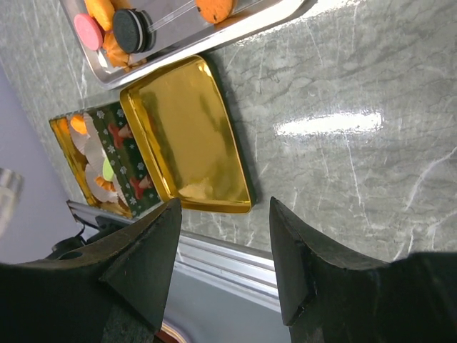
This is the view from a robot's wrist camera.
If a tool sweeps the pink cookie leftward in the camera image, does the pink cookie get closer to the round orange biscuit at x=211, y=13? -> No.
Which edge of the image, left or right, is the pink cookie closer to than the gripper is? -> Left.
